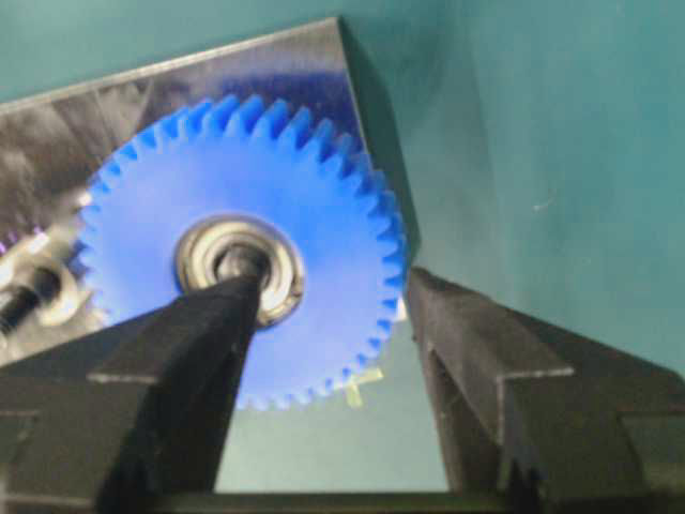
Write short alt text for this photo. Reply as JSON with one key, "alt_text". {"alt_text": "A blue toothed gear on a shaft above a shiny metal plate, with dark gripper fingers in the foreground."}
Does the spot at pixel [305, 38] fall at a range of less than 500 millimeters from the camera? Format: JSON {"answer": true}
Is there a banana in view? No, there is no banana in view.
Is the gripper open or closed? The gripper is open, with a gap between its fingers.
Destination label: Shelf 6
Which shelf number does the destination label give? The label gives shelf 6.
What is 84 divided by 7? It is 12.
